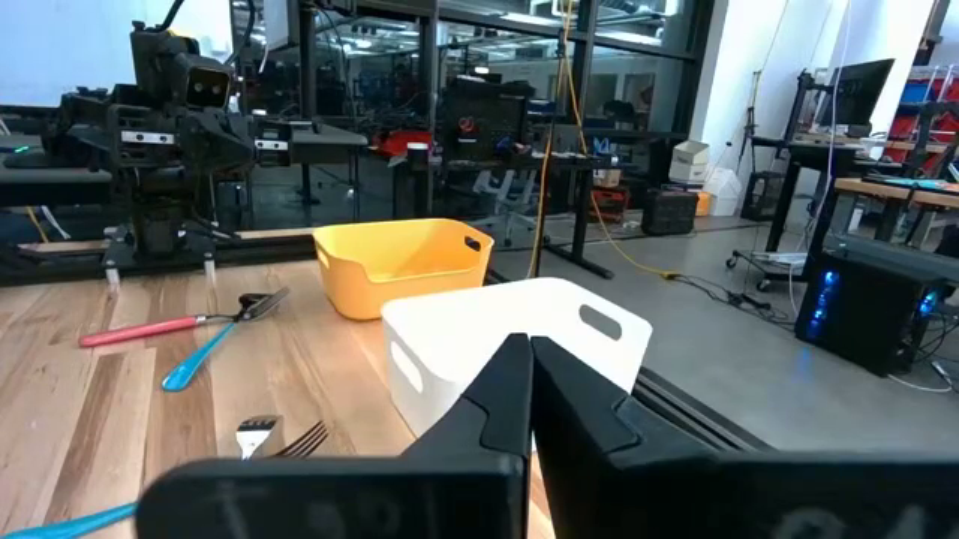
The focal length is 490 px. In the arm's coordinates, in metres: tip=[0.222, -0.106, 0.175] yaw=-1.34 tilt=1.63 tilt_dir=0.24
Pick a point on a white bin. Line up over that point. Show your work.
White bin: pixel (447, 328)
Going straight down, the gripper lands: below the image
Offset right in the image ≈ -0.037 m
Offset up in the image ≈ 0.298 m
Image right, in the arm's axes = (cos(yaw), sin(yaw)) = (cos(-1.34), sin(-1.34)) = (0.229, -0.973)
Image up, in the arm's axes = (-sin(yaw), cos(yaw)) = (0.973, 0.229)
Move = offset right × image right + offset up × image up = -0.037 × (0.229, -0.973) + 0.298 × (0.973, 0.229) = (0.281, 0.104) m
Goal = tip + move = (0.222, -0.106) + (0.281, 0.104) = (0.503, -0.002) m
Distance to move = √(0.281² + 0.104²) = 0.300 m
Lined up to begin with (within 0.02 m)? 0.300 ≥ 0.02, so no
